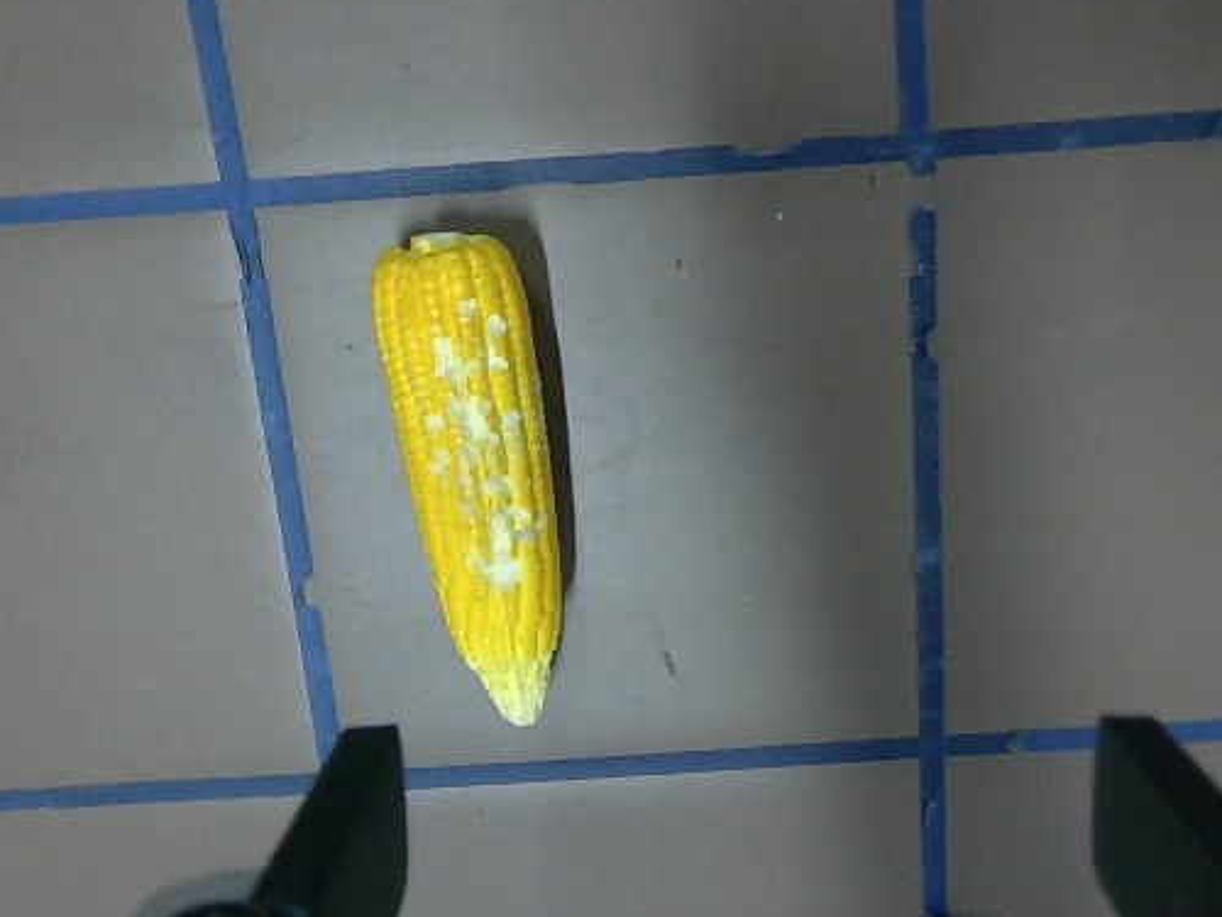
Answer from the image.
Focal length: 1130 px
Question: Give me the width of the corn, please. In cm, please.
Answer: approximately 4.7 cm

